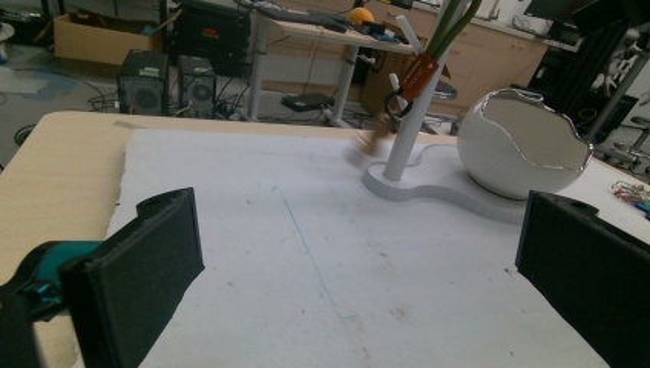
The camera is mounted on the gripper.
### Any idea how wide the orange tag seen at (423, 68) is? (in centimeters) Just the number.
2.2

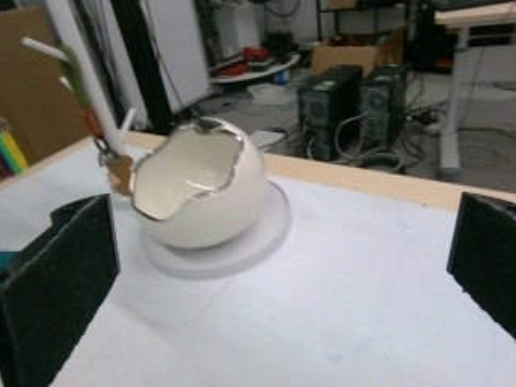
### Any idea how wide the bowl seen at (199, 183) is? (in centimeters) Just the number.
12.2

